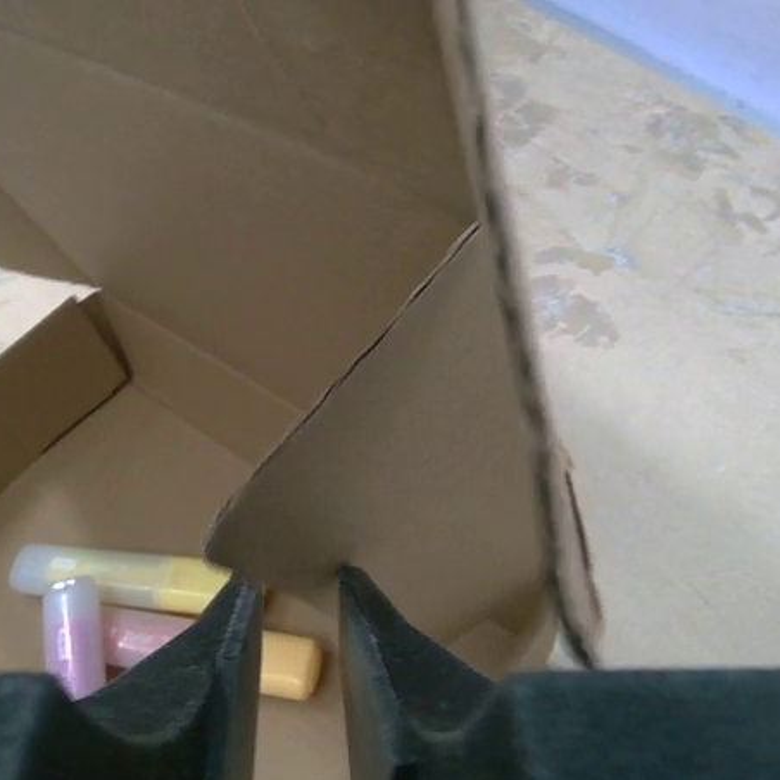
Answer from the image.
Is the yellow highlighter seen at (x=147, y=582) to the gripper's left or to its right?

left

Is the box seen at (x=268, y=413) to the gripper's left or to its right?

left

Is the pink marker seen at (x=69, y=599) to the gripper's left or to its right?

left

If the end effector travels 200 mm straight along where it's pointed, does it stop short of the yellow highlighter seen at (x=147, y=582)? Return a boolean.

False

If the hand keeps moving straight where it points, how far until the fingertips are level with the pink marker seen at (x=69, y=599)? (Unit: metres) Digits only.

0.079

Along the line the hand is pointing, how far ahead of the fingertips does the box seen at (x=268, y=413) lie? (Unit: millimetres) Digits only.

131

